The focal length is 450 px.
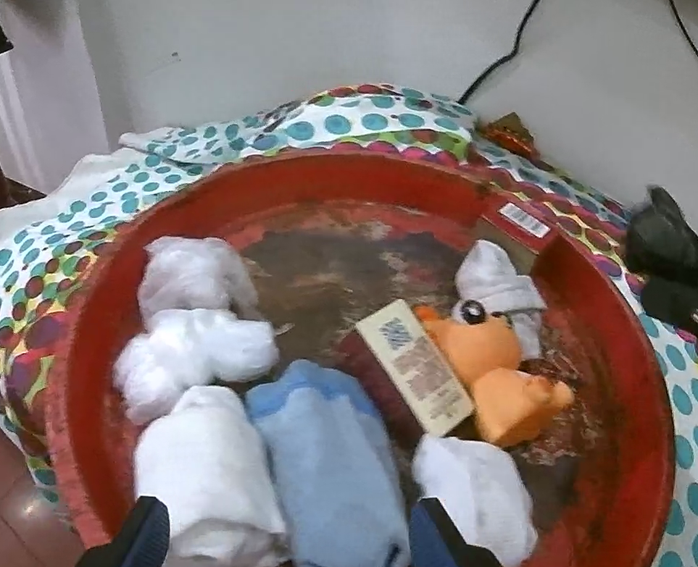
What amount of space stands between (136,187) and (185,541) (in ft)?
1.838

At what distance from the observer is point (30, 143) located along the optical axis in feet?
3.258

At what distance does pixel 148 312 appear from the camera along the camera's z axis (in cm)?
18.8

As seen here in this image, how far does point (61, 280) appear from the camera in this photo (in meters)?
0.375

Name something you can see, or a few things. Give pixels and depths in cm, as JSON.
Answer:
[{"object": "printed box", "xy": [415, 365], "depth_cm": 18.8}, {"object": "pale blue rolled cloth", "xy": [331, 463], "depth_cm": 14.6}, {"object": "round red tray", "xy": [649, 463], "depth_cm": 18.2}, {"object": "orange toy", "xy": [499, 374], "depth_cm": 19.0}, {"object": "red carton", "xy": [523, 221], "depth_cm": 27.1}]

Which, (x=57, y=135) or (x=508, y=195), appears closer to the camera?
(x=508, y=195)

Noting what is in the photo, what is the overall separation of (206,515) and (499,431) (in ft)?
0.405

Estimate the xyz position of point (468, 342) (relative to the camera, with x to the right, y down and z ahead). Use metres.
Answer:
(0.055, 0.025, 0.197)

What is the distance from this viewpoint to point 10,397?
21.1 centimetres

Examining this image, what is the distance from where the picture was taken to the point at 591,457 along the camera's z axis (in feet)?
0.681

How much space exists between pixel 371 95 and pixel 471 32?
13.7cm

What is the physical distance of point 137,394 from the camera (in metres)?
0.172

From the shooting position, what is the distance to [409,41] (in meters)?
0.454

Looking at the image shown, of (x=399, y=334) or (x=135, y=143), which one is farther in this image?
(x=135, y=143)

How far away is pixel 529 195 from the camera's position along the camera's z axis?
38.8 centimetres

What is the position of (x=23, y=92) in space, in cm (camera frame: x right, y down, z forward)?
(-79.3, -55.9, 85.4)

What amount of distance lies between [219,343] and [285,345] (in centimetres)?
5.2

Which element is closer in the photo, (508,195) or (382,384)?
(382,384)
